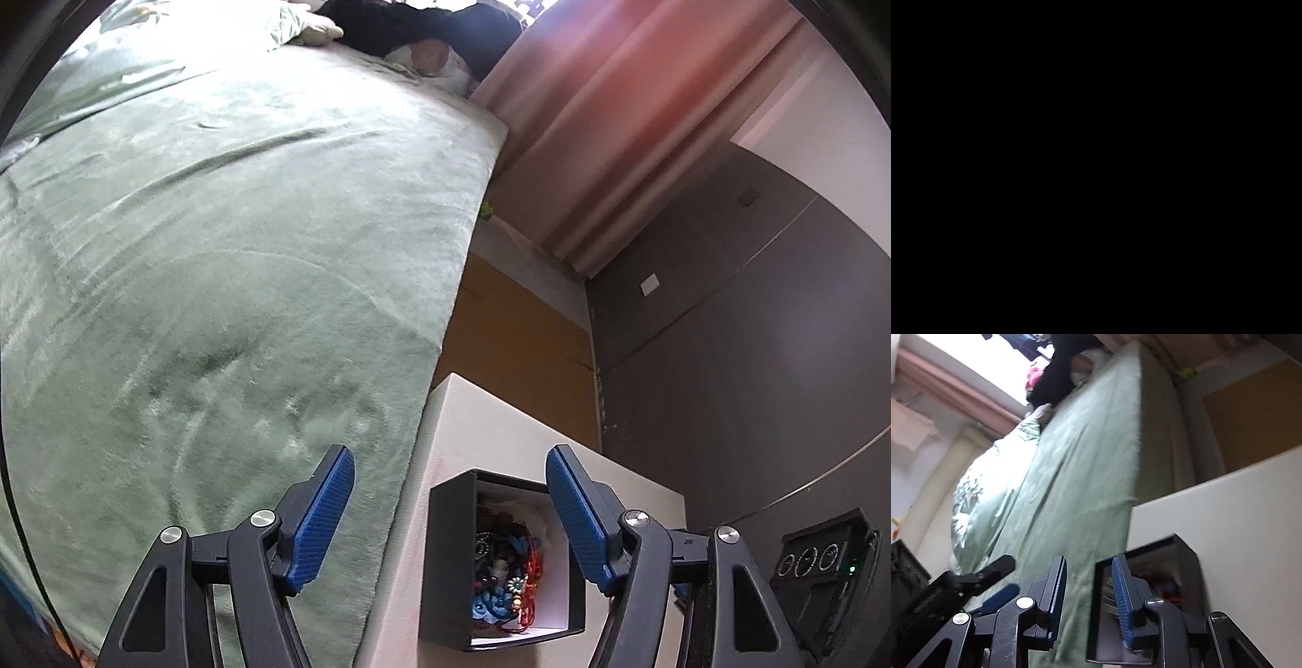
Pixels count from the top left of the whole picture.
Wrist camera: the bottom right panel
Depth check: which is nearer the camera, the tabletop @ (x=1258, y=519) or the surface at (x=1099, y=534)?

the tabletop @ (x=1258, y=519)

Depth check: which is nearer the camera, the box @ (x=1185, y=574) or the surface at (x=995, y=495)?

the box @ (x=1185, y=574)

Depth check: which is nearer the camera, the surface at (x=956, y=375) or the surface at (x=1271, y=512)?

the surface at (x=1271, y=512)

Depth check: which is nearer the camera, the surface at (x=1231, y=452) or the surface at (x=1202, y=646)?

the surface at (x=1202, y=646)

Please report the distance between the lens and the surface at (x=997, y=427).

199.0 cm

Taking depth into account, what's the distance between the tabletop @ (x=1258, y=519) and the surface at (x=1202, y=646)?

17.6 cm

